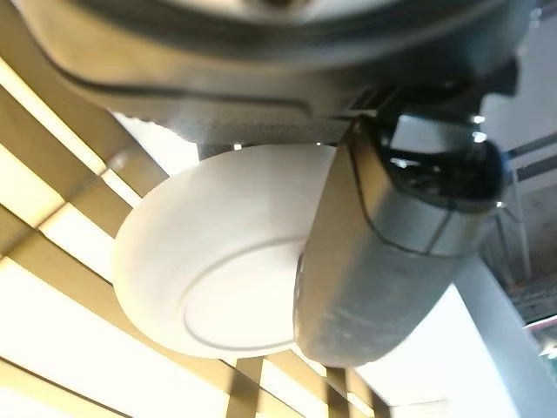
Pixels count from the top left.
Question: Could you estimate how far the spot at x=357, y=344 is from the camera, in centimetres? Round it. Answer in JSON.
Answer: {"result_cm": 7}

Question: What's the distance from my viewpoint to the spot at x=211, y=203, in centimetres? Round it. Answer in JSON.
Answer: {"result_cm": 10}

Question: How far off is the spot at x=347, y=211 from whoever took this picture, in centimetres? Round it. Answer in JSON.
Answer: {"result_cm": 6}

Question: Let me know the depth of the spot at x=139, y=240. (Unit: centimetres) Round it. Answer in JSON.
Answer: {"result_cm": 11}

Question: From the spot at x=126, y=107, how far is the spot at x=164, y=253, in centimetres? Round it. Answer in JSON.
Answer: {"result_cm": 7}

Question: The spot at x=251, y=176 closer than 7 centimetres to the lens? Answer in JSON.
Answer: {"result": false}

